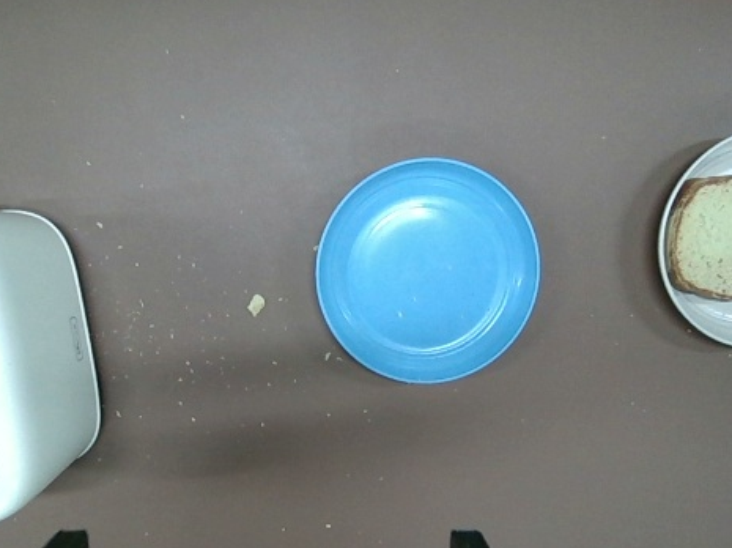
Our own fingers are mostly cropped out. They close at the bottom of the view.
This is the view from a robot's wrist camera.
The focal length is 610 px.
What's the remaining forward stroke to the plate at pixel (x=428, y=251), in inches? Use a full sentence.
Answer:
The approach-axis offset between the TCP and the plate at pixel (x=428, y=251) is 15.4 in.
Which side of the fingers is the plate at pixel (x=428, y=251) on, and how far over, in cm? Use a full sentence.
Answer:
The sideways correction needed to align the end effector with the plate at pixel (x=428, y=251) is 11.5 cm right.
